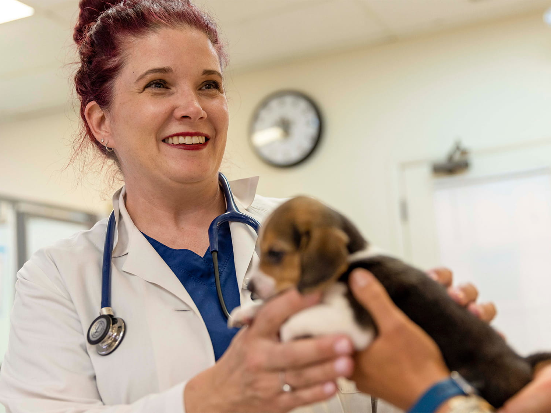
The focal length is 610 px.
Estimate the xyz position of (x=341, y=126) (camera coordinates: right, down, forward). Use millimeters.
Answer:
(496, -602, 4631)

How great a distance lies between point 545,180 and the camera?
155 inches

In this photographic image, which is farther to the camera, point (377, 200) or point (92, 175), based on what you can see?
point (377, 200)

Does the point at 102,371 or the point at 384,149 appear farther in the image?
the point at 384,149

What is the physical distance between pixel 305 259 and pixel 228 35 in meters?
3.59

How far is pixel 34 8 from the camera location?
368cm

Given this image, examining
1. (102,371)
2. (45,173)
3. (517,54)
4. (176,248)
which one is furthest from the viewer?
(45,173)

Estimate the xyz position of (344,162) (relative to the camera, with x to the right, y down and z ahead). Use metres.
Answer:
(0.52, -0.33, 4.59)

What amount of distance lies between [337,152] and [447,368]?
3828mm

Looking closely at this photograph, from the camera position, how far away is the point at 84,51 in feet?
5.07

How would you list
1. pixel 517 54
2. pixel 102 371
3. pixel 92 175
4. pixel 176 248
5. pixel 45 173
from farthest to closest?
pixel 45 173 → pixel 517 54 → pixel 92 175 → pixel 176 248 → pixel 102 371

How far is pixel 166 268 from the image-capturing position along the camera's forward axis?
1376mm

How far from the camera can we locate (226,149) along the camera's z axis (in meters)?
4.49

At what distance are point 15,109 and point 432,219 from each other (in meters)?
3.85

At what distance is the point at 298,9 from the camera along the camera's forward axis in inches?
153

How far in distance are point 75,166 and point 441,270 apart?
122 cm

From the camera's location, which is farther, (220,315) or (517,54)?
(517,54)

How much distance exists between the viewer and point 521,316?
3814 millimetres

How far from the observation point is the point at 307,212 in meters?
0.93

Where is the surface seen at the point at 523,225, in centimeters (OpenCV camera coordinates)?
(158, 12, 392)

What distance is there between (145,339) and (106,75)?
2.14 feet

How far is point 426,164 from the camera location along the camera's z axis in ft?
14.2

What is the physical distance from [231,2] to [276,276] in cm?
310
